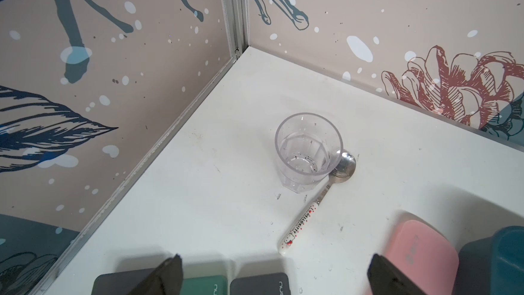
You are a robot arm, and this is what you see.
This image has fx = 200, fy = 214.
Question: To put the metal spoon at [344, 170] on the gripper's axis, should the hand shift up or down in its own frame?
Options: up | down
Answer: down

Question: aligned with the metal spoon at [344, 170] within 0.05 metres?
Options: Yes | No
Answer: No

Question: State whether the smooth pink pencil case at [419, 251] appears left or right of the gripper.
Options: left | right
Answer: right

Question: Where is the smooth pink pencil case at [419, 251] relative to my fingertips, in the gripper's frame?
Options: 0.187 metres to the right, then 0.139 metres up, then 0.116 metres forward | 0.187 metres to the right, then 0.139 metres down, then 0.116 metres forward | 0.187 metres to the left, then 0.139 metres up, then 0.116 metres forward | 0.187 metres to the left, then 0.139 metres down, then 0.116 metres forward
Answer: 0.187 metres to the right, then 0.139 metres down, then 0.116 metres forward

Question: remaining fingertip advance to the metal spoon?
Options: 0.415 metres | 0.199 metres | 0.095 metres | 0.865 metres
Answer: 0.199 metres

